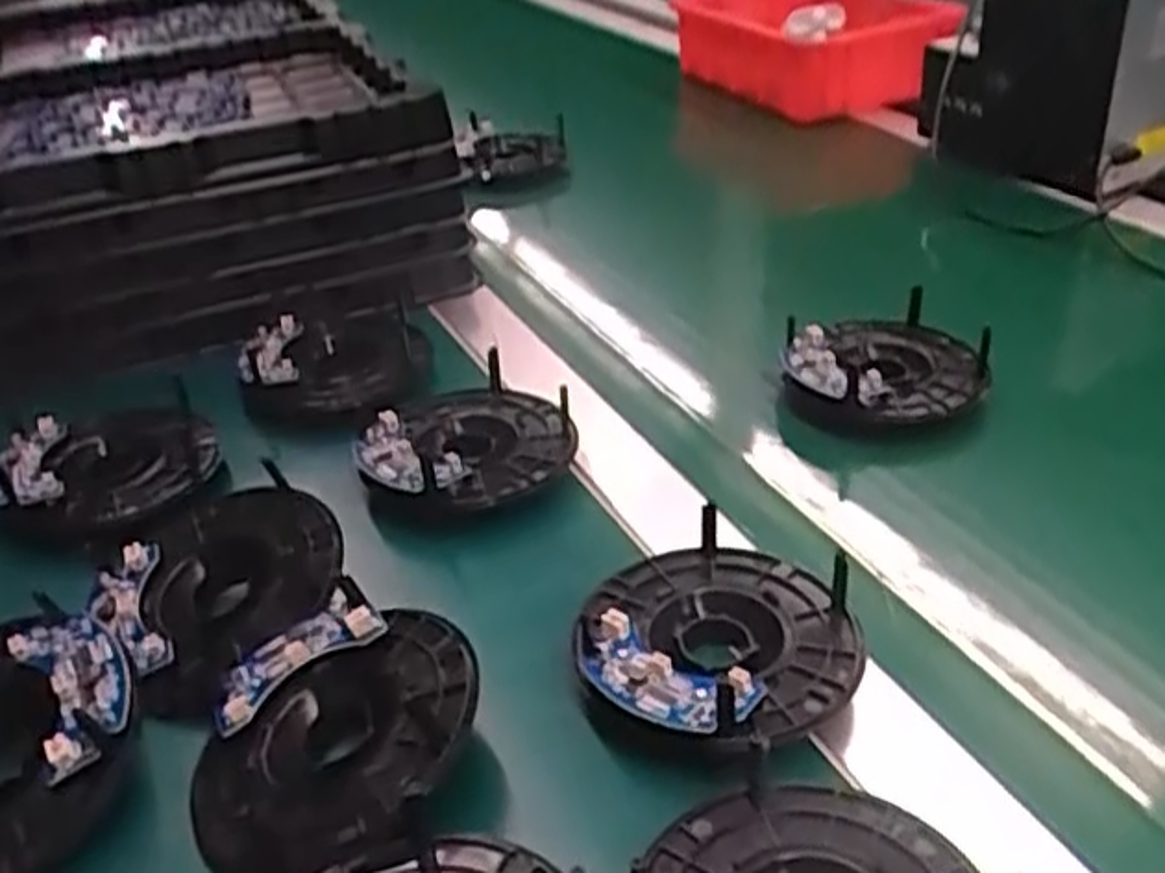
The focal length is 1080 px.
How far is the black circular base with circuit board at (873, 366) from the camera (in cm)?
56.2
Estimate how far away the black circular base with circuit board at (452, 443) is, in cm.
50.8
